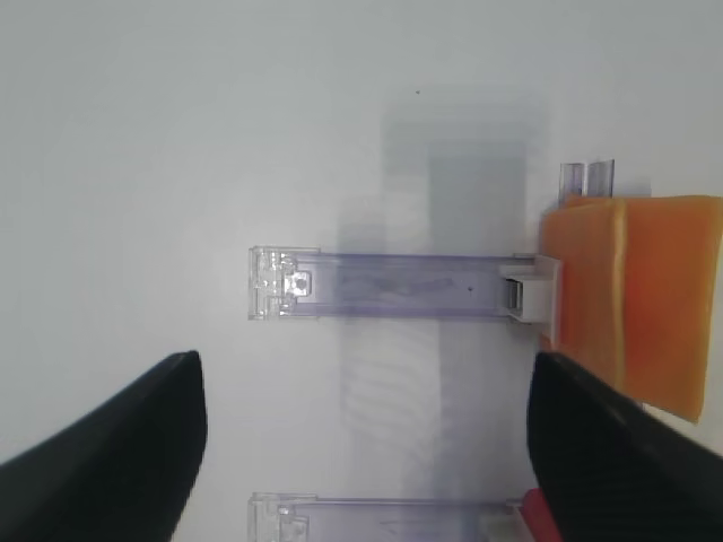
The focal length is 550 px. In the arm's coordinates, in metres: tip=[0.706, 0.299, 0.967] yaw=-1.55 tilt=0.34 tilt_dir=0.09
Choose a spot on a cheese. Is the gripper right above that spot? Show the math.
Cheese: pixel (633, 306)
Going straight down, the gripper lands at: (370, 285)
Offset right in the picture ≈ 0.099 m
Offset up in the picture ≈ 0.001 m
Picture right, in the arm's axes = (cos(yaw), sin(yaw)) = (cos(-1.55), sin(-1.55)) = (0.021, -1.000)
Picture up, in the arm's axes = (-sin(yaw), cos(yaw)) = (1.000, 0.021)
Move = offset right × picture right + offset up × picture up = 0.099 × (0.021, -1.000) + 0.001 × (1.000, 0.021) = (0.003, -0.099) m
Target = tip + move = (0.706, 0.299) + (0.003, -0.099) = (0.709, 0.200) m
Length of the move = √(0.003² + (-0.099)²) = 0.099 m
Lined up (within 0.02 m)? 0.099 ≥ 0.02, so no
